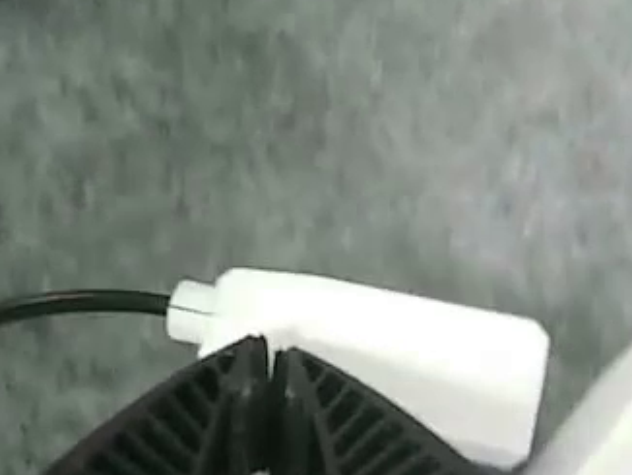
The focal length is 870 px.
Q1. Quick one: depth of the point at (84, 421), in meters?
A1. 0.152 meters

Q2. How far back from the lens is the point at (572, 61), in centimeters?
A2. 15.1 centimeters

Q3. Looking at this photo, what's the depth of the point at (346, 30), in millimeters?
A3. 152 millimeters

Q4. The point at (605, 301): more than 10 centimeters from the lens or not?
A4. yes

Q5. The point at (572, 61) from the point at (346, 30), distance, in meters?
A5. 0.040 meters

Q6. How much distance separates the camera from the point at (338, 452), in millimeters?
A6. 110 millimeters

